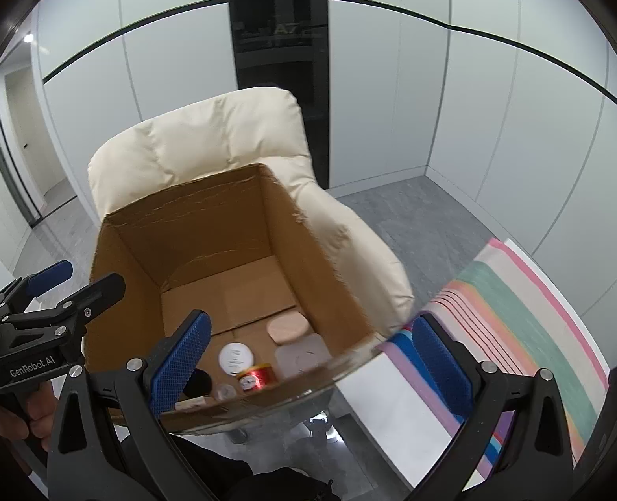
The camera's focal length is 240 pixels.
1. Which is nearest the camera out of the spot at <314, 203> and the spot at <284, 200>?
spot at <284, 200>
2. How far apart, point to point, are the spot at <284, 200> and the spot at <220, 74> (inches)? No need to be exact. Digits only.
28
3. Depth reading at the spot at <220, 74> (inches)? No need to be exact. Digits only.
25
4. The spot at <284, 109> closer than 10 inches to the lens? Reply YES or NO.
NO.
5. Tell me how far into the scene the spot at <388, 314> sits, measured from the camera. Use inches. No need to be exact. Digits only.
14
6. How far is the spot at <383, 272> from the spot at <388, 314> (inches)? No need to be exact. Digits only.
3
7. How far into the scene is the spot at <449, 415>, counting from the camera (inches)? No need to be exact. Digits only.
10
